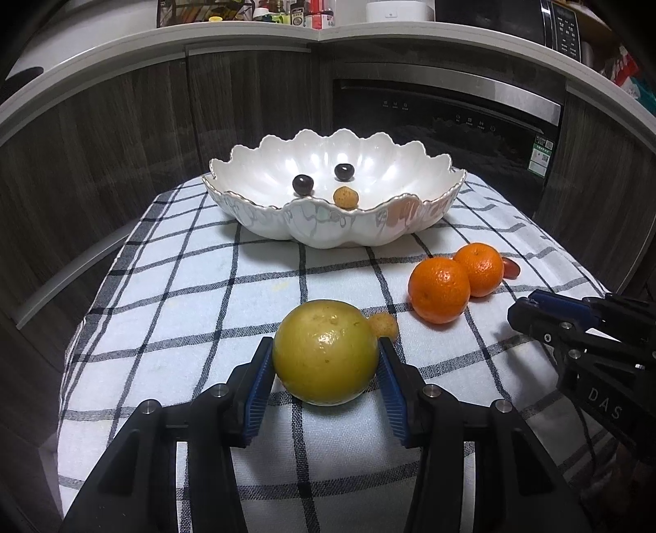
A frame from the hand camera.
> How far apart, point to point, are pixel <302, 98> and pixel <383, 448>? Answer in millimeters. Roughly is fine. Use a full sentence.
As the crow flies, pixel <302, 98> to pixel <383, 448> is 759 millimeters.
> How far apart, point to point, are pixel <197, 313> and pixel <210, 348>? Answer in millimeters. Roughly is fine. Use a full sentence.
As the crow flies, pixel <197, 313> to pixel <210, 348> is 36 millimeters.
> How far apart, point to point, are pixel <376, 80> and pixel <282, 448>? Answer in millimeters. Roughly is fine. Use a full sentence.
As the crow flies, pixel <376, 80> to pixel <282, 448> is 718 millimeters.
